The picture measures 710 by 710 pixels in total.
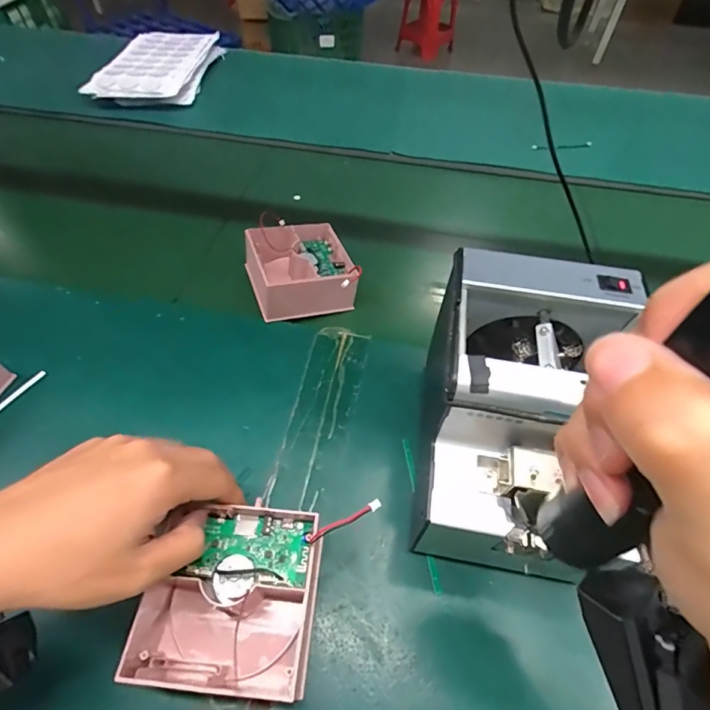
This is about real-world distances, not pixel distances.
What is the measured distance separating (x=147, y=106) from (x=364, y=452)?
0.743 metres

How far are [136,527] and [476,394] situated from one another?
199 millimetres

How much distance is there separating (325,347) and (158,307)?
19.0cm

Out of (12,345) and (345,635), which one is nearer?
(345,635)

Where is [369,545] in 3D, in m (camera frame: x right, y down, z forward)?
(0.011, 0.147, 0.325)

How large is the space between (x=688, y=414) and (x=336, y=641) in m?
0.282

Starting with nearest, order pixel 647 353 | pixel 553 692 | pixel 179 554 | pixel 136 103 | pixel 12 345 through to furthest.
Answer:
1. pixel 647 353
2. pixel 179 554
3. pixel 553 692
4. pixel 12 345
5. pixel 136 103

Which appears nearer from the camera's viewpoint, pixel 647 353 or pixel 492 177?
pixel 647 353

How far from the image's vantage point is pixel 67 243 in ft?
2.253

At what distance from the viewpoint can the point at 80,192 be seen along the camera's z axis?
605mm

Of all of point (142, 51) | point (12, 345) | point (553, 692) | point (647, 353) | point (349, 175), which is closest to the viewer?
point (647, 353)

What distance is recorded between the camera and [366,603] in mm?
302

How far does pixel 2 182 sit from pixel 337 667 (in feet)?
2.376

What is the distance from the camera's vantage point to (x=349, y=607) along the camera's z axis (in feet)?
0.982

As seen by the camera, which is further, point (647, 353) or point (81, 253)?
point (81, 253)

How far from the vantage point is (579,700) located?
0.265 m

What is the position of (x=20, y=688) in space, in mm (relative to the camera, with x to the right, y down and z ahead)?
(-212, 211, 267)

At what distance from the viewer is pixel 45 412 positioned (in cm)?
39.7

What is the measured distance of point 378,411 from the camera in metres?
0.389

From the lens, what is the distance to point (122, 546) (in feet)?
0.725

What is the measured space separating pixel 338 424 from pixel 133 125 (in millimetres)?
710

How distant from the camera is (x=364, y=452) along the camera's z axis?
1.211 feet

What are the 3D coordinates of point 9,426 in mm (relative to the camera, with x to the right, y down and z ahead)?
(-310, 64, 378)
